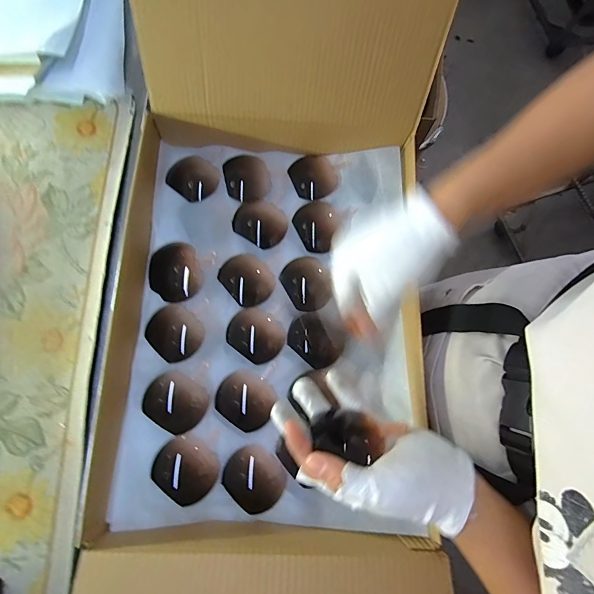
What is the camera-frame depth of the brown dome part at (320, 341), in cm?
43.6
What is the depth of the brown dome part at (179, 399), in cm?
40.3
